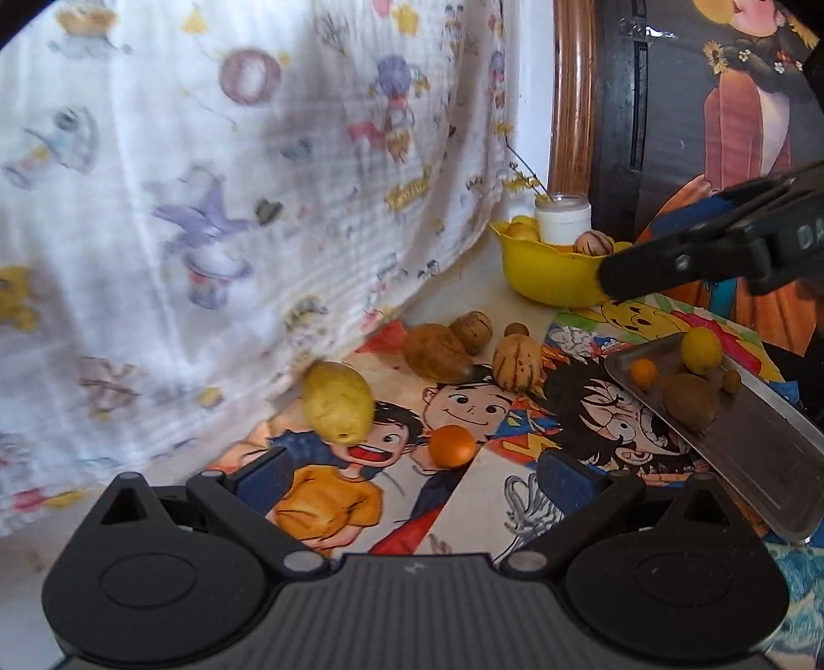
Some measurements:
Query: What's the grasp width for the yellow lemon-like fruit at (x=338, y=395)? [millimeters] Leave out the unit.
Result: 54
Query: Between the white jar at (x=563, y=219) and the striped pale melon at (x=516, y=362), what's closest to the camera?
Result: striped pale melon
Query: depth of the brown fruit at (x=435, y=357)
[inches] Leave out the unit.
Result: 13.4
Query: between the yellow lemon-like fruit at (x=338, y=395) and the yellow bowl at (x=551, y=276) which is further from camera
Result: yellow bowl
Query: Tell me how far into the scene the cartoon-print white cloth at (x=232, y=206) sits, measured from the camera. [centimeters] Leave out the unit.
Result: 16.5
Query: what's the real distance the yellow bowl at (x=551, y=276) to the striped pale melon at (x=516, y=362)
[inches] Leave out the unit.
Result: 8.0
